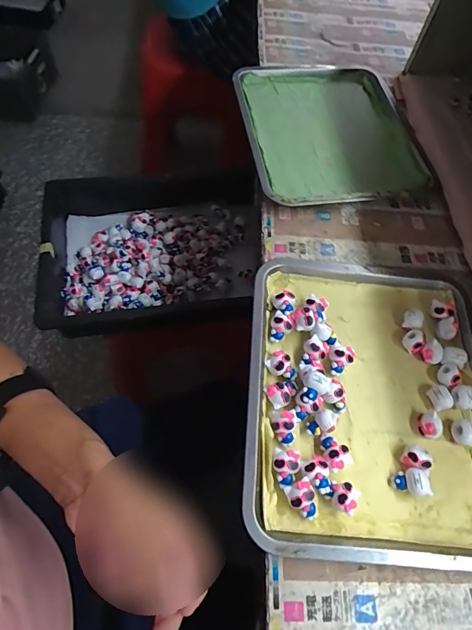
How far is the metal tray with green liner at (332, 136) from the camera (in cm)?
60.5
